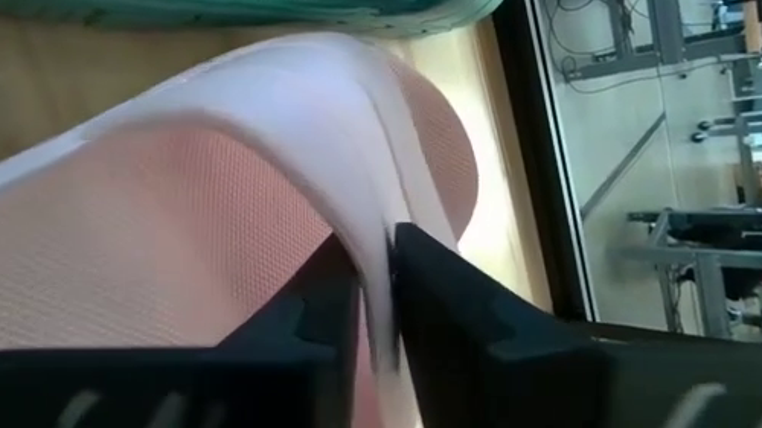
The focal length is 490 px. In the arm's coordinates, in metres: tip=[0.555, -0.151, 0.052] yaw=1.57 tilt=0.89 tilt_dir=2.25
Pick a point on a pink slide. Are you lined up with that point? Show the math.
Pink slide: at (144, 203)
Where the gripper would land if it went straight down: (285, 242)
Offset right in the picture ≈ -0.038 m
Offset up in the picture ≈ 0.009 m
Picture right, in the arm's axes = (cos(yaw), sin(yaw)) = (cos(1.57), sin(1.57)) = (0.001, 1.000)
Picture up, in the arm's axes = (-sin(yaw), cos(yaw)) = (-1.000, 0.001)
Move = offset right × picture right + offset up × picture up = -0.038 × (0.001, 1.000) + 0.009 × (-1.000, 0.001) = (-0.009, -0.038) m
New position = tip + move = (0.555, -0.151) + (-0.009, -0.038) = (0.546, -0.189) m
Length of the move = √((-0.009)² + (-0.038)²) = 0.039 m
Lined up (within 0.02 m)? 0.039 ≥ 0.02, so no
